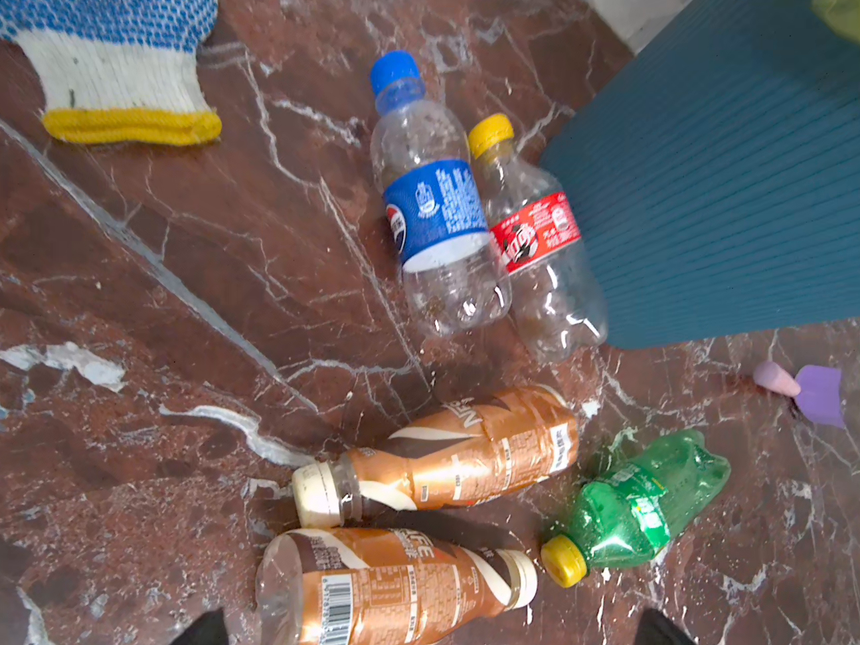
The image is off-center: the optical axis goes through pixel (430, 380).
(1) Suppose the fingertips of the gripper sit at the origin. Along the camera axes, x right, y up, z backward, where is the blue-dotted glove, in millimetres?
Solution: -158, 208, -125
